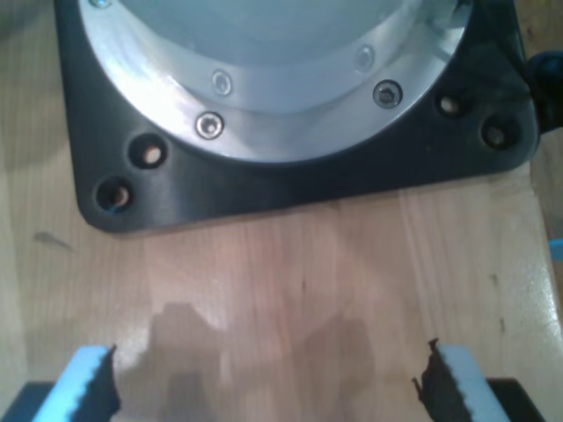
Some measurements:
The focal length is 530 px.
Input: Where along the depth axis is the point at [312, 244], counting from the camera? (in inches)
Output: Estimated at 6.8in.
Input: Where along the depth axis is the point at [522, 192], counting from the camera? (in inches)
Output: Estimated at 6.7in.
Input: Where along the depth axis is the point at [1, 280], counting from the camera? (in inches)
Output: Estimated at 7.0in.
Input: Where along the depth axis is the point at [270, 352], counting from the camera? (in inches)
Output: Estimated at 6.7in.
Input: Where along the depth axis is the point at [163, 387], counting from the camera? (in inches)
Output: Estimated at 6.7in.
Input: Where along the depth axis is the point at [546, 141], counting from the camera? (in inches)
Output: Estimated at 6.7in.
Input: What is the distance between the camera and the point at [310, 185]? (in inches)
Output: Close to 6.2in.
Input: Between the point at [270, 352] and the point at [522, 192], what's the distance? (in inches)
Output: approx 3.7in
